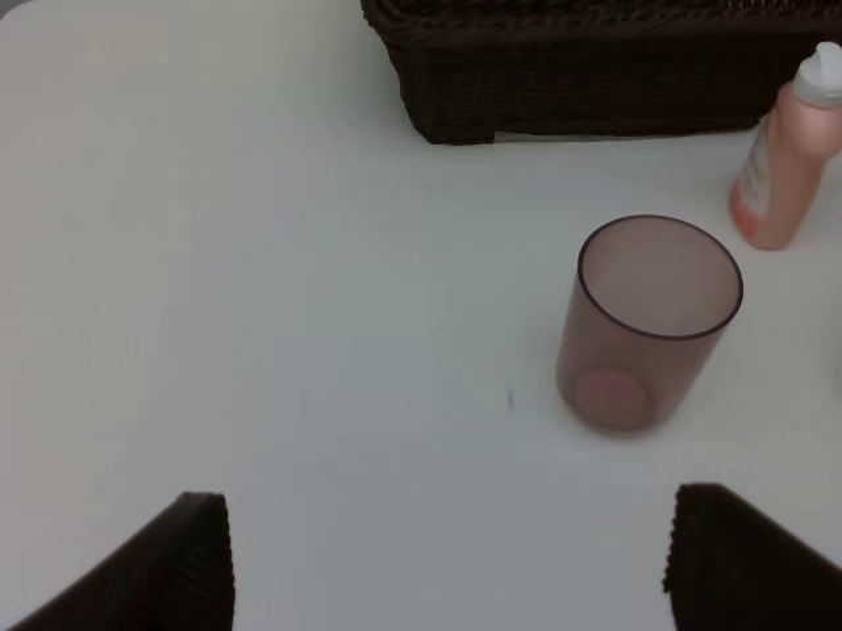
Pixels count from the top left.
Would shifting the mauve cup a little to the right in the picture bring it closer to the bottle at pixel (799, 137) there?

yes

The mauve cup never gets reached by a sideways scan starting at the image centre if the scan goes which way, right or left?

left

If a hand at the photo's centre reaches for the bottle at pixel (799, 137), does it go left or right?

right

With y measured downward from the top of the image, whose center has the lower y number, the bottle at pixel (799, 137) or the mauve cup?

the bottle

